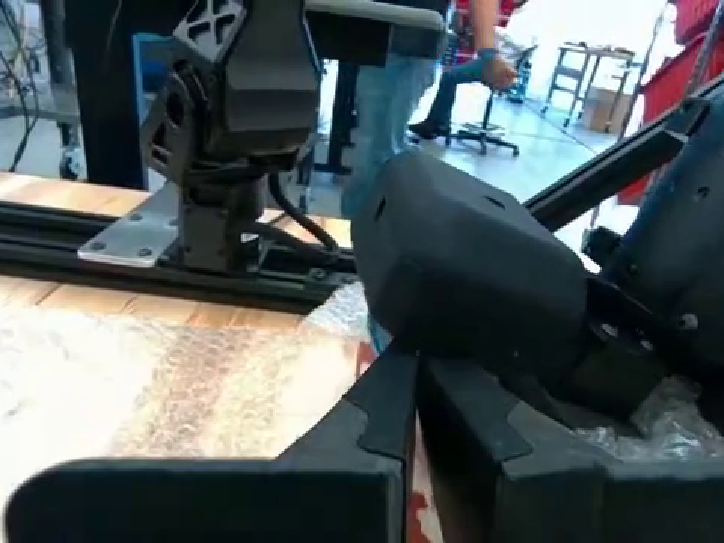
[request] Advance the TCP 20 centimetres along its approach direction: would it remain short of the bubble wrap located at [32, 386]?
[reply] no
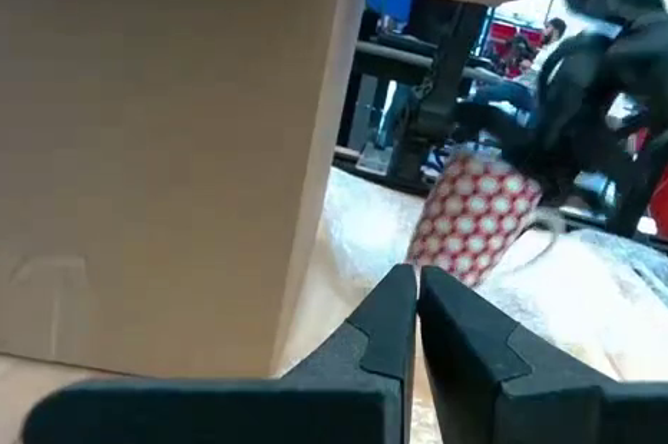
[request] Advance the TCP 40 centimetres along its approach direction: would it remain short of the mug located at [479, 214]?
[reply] no
